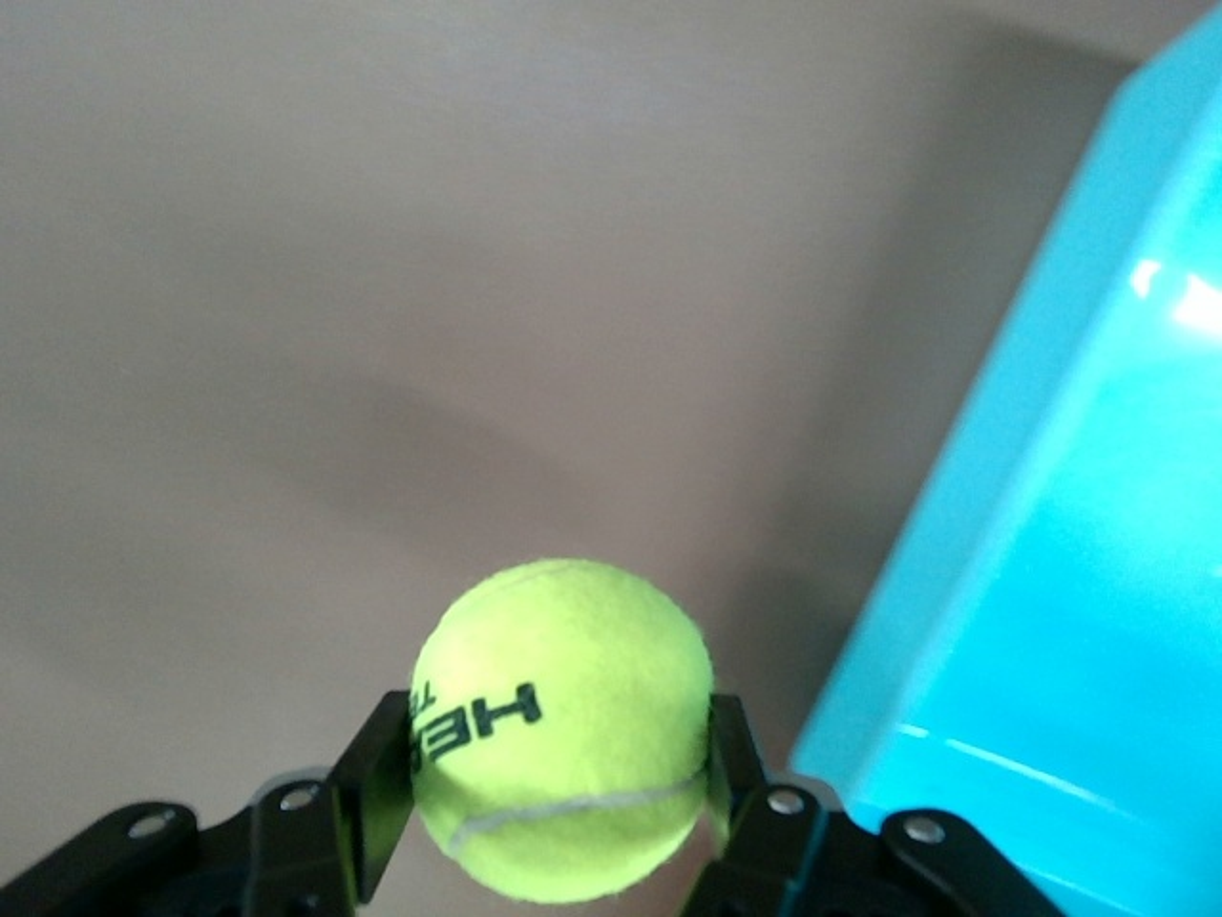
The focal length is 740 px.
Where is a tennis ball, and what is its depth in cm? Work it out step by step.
Position in the image: (562, 682)
Opposite edges: (413, 731), (707, 731)
Size in pixels = 707 - 413 = 294 px
Real size ≈ 5.5 cm
Distance = focal length · real size / size in pixels = 740 · 5.5 / 294 = 13.8 cm
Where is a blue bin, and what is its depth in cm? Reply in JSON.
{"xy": [1024, 686], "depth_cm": 30.1}
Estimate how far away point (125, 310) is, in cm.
32.4
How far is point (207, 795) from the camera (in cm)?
39.0
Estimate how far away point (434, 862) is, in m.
0.374
